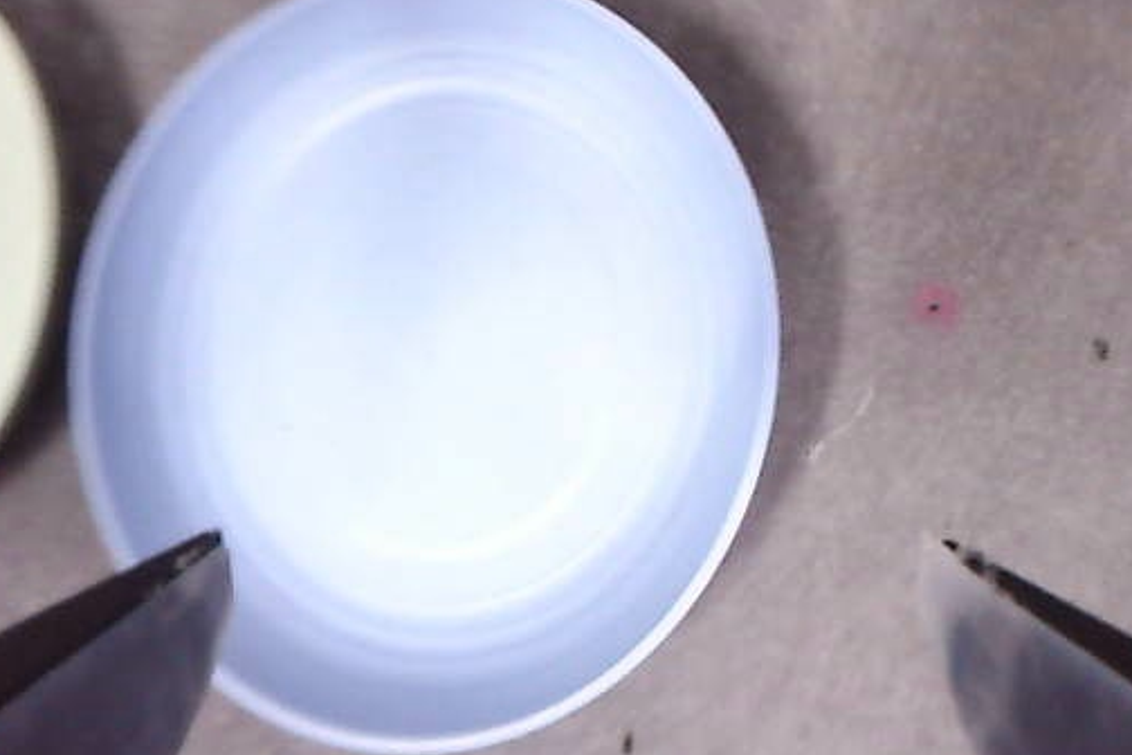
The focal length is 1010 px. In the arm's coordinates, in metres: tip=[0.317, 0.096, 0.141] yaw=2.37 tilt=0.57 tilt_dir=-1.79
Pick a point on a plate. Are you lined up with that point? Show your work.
Plate: at (425, 313)
Going straight down, the gripper lands at: (757, 520)
Offset right in the picture ≈ -0.094 m
Offset up in the picture ≈ 0.056 m
Picture right, in the arm's axes = (cos(yaw), sin(yaw)) = (cos(2.37), sin(2.37)) = (-0.717, 0.697)
Picture up, in the arm's axes = (-sin(yaw), cos(yaw)) = (-0.697, -0.717)
Move = offset right * picture right + offset up * picture up = -0.094 * (-0.717, 0.697) + 0.056 * (-0.697, -0.717) = (0.028, -0.106) m
Goal = tip + move = (0.317, 0.096) + (0.028, -0.106) = (0.345, -0.010) m
Length of the move = sqrt(0.028^2 + (-0.106)^2) = 0.110 m
Lined up (within 0.02 m)? 0.110 >= 0.02, so no
